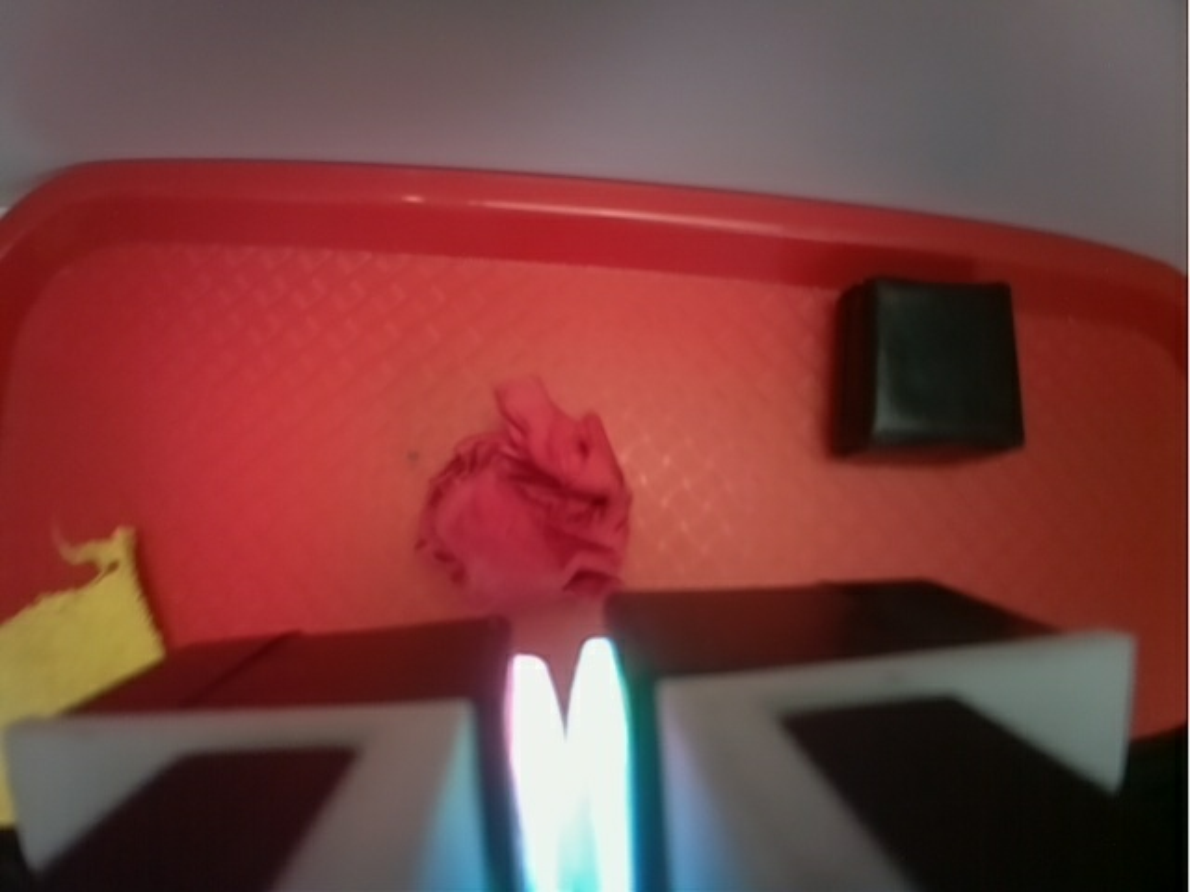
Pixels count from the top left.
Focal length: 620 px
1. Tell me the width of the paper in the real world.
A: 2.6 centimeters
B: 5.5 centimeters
B
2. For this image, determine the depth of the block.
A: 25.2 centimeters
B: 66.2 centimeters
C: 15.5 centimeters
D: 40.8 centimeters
C
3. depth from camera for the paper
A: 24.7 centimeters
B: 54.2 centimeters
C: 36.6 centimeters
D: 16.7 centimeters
D
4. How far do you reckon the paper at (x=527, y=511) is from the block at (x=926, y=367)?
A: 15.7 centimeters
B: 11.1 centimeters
B
